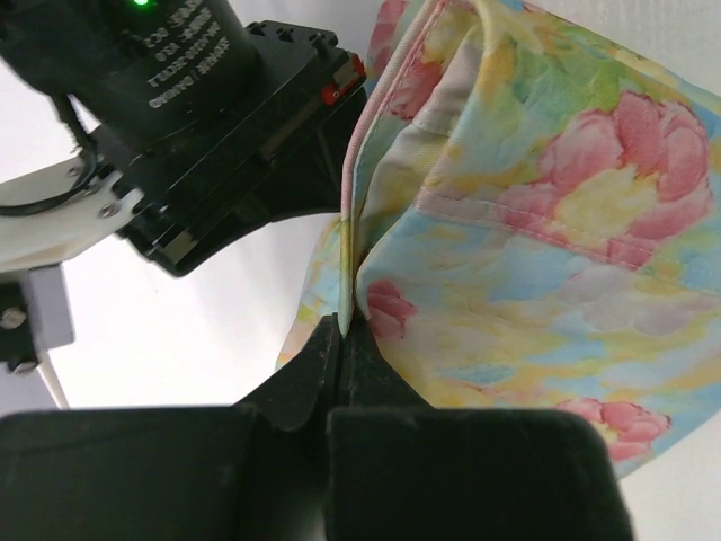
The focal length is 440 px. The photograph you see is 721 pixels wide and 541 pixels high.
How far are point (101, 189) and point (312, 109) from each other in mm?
74

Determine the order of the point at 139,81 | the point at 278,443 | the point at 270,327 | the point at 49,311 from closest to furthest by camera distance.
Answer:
the point at 278,443
the point at 139,81
the point at 49,311
the point at 270,327

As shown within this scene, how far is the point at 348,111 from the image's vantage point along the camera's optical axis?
0.18 meters

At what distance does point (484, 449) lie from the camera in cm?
3.1

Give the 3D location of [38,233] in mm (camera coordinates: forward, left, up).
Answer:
(136, 101, 13)

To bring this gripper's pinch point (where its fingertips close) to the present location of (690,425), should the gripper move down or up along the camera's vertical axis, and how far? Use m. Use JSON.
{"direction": "down", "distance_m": 0.043}

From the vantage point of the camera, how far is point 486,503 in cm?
2.9

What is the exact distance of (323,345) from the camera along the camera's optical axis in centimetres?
11.3

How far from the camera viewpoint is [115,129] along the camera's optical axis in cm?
13.3

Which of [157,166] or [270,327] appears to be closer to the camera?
[157,166]

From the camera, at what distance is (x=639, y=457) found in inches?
7.01

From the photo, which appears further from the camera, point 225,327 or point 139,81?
point 225,327

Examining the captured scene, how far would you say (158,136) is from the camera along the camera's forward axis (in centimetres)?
13.3

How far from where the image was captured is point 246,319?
0.990ft

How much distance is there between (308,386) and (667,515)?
0.23 m

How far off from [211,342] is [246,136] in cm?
22.7

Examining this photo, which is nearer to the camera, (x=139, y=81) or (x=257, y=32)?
(x=139, y=81)

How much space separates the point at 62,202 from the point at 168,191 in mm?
45

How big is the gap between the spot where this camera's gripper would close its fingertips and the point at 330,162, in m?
0.07

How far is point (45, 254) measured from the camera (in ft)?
0.43

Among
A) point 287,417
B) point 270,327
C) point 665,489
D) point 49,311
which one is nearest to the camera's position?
point 287,417

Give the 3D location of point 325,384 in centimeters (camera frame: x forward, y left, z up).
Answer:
(8.8, 0.8, -2.1)

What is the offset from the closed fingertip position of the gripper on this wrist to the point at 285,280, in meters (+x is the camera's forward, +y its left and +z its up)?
(0.127, 0.043, 0.014)

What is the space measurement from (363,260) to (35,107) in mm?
359

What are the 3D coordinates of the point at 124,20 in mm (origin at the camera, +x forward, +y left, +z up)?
(108, 60, 64)

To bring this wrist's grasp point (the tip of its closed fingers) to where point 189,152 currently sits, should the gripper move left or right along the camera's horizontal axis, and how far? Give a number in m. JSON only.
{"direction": "left", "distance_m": 0.047}
